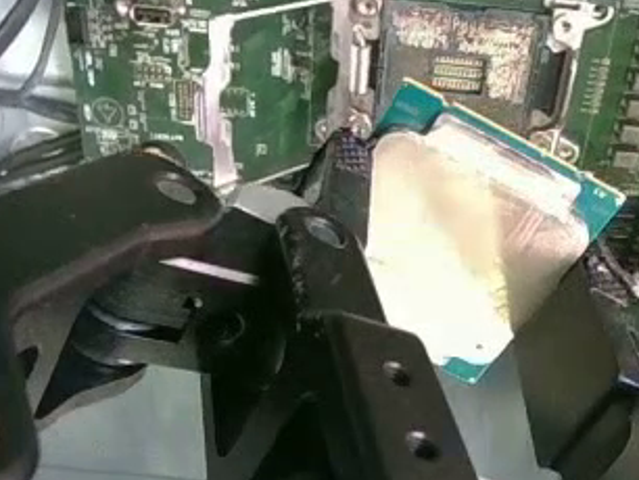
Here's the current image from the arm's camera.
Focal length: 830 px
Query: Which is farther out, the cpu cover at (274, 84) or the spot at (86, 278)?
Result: The more distant is the cpu cover at (274, 84).
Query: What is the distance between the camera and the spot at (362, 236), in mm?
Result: The spot at (362, 236) sits about 119 mm away.
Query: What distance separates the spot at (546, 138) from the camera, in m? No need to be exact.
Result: Estimated at 0.31 m.
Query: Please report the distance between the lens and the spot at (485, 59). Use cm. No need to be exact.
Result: The camera is 30 cm from the spot at (485, 59).
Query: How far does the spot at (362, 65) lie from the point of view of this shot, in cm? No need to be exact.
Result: Roughly 30 cm.
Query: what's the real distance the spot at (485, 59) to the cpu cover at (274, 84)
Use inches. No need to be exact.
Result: 3 in
